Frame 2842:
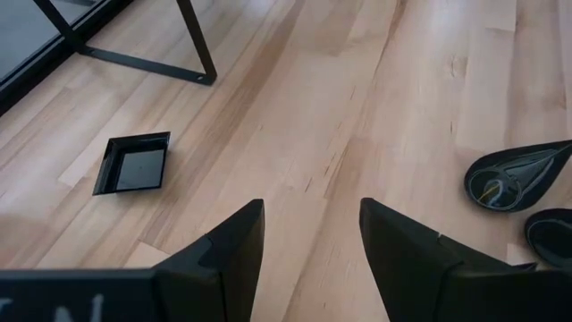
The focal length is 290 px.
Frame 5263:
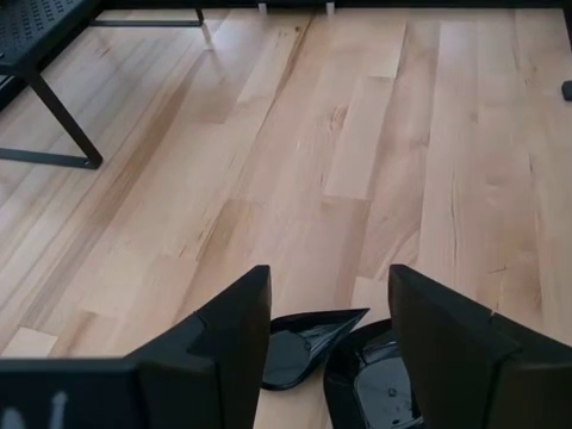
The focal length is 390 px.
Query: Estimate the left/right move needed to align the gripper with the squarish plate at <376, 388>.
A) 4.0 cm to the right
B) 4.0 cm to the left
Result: A) 4.0 cm to the right
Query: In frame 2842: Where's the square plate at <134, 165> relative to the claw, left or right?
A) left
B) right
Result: A) left
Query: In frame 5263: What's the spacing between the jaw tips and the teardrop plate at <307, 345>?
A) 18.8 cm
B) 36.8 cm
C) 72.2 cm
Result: A) 18.8 cm
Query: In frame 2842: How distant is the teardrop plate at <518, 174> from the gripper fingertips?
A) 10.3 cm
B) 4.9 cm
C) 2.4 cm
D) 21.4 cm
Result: D) 21.4 cm
